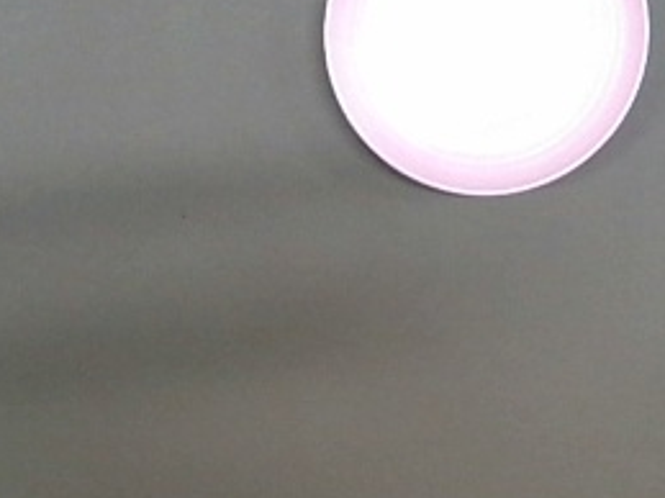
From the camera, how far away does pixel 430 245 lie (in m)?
0.648

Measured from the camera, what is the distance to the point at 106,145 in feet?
2.137

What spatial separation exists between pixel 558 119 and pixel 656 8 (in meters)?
0.092

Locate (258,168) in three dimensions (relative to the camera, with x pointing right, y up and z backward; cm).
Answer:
(-4.7, 5.3, -64.6)

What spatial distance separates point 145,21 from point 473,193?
0.234 metres

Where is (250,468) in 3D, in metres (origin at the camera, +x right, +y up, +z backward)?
(-0.055, -0.149, -0.696)

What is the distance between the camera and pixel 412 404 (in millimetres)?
675

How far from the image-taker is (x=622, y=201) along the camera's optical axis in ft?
2.065

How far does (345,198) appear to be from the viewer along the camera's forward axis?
64.5 centimetres

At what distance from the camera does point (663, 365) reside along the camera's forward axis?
0.653 m

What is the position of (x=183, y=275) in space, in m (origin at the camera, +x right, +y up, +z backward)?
(-0.097, -0.017, -0.668)

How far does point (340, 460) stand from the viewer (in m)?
0.689

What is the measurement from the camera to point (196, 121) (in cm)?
64.3

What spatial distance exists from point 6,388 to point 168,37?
26.5 centimetres

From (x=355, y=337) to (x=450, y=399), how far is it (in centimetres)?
7.6

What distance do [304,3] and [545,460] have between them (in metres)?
0.344

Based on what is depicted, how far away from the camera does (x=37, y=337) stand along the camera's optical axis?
68.8cm
